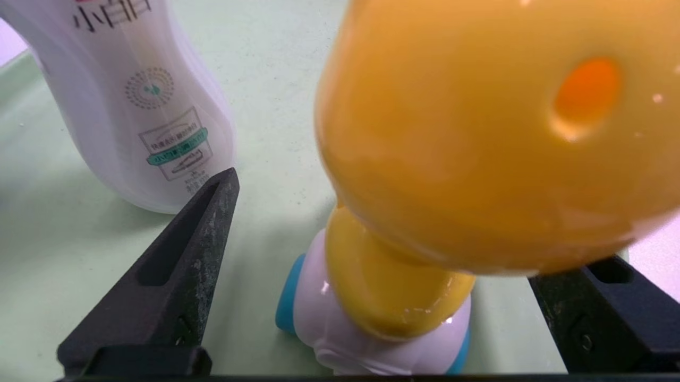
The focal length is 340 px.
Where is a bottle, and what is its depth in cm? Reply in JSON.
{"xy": [135, 89], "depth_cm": 8.2}
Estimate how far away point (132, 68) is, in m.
0.077
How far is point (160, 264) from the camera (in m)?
0.079
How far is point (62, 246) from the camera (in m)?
0.124
